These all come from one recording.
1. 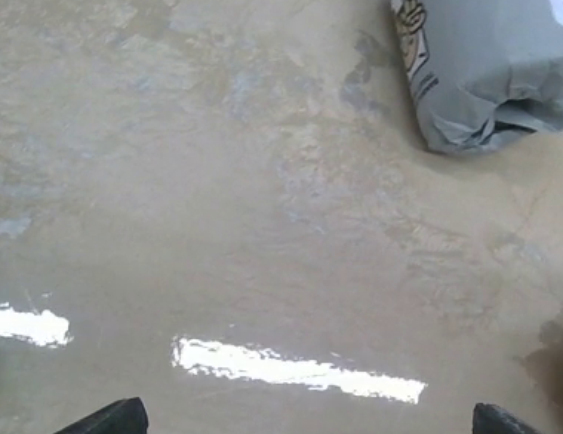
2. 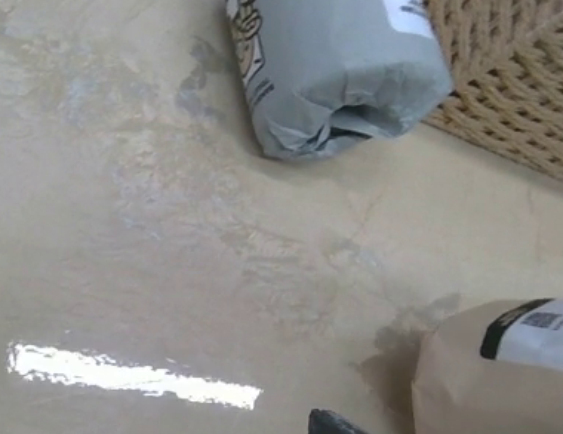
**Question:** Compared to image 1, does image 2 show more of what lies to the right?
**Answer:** Yes

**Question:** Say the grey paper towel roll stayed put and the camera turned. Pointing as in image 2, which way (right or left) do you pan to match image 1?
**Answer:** Left

